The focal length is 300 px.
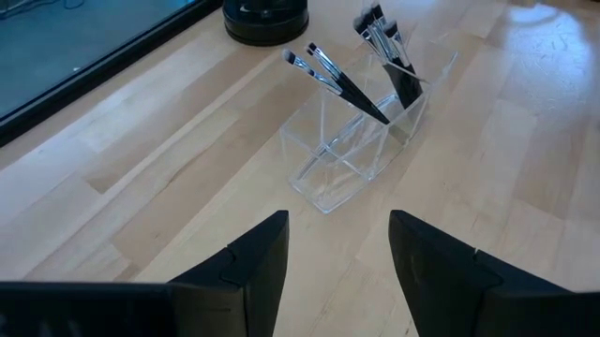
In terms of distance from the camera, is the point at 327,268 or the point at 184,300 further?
the point at 327,268

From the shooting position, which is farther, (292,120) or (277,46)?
(277,46)

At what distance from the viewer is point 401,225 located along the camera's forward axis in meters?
0.09

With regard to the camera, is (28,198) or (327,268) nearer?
(327,268)

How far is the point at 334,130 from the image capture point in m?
0.34

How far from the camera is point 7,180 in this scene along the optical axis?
0.31 metres

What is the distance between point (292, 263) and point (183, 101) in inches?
9.63

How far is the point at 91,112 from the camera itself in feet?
1.20

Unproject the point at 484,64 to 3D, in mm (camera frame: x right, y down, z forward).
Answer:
(243, -144, 402)

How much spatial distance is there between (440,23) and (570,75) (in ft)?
0.60

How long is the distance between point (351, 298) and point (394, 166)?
5.45 inches

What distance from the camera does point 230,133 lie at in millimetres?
342

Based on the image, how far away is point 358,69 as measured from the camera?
0.40m

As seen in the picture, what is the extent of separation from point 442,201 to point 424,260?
0.772ft

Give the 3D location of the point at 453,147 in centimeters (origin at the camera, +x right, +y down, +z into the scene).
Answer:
(16.1, -2.6, 32.3)

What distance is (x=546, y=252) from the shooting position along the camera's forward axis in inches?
10.11

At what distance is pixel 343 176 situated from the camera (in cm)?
30.5
